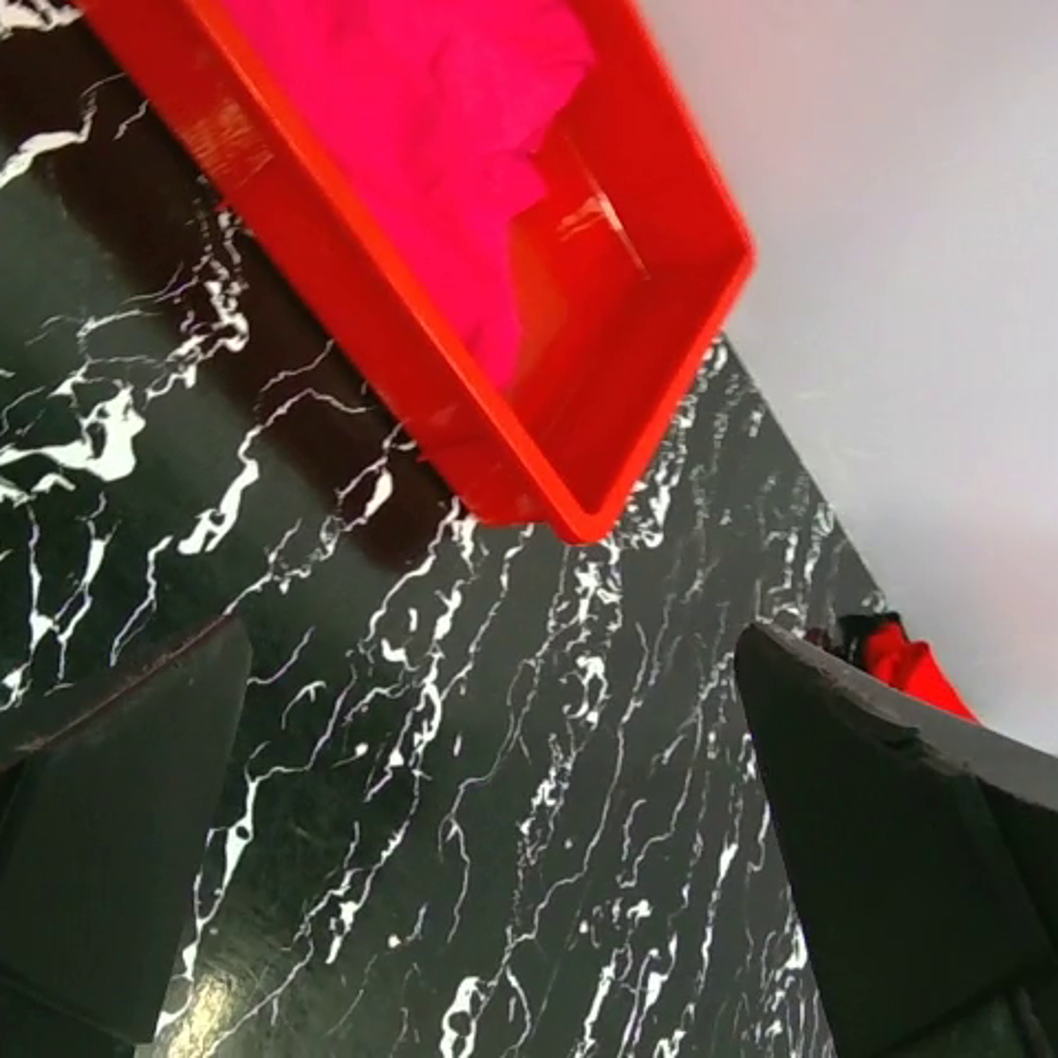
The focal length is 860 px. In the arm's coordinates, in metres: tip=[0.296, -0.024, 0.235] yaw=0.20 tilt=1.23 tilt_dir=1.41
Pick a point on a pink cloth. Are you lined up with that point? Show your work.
Pink cloth: pixel (435, 98)
Spot straight below the gripper: (50, 682)
Gap right in the picture ≈ 0.135 m
Gap up in the picture ≈ 0.296 m
Picture right, in the arm's axes = (cos(yaw), sin(yaw)) = (cos(0.20), sin(0.20)) = (0.980, 0.199)
Picture up, in the arm's axes = (-sin(yaw), cos(yaw)) = (-0.199, 0.980)
Move = gap right × picture right + gap up × picture up = 0.135 × (0.980, 0.199) + 0.296 × (-0.199, 0.980) = (0.073, 0.317) m
Target = tip + move = (0.296, -0.024) + (0.073, 0.317) = (0.369, 0.293) m
Length of the move = √(0.073² + 0.317²) = 0.325 m
Lined up (within 0.02 m)? 0.325 ≥ 0.02, so no
